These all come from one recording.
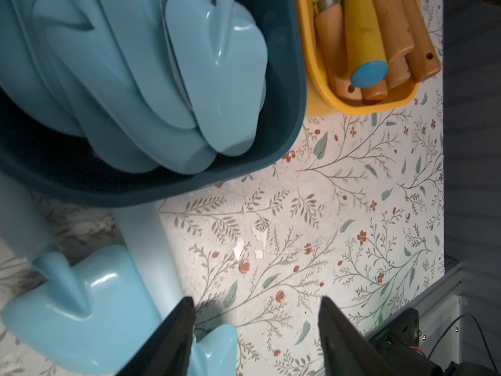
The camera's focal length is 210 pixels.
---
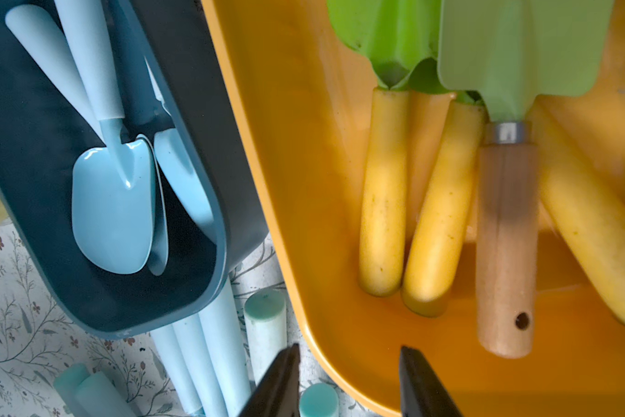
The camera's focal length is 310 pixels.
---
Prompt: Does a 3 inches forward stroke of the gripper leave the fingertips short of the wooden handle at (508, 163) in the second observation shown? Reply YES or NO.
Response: NO

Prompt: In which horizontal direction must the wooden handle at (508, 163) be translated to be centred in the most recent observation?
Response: left

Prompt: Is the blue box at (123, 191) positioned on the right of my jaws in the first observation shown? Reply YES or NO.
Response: NO

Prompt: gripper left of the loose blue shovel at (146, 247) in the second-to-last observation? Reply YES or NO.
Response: NO

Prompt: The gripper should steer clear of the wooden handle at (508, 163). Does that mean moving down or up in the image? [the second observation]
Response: down

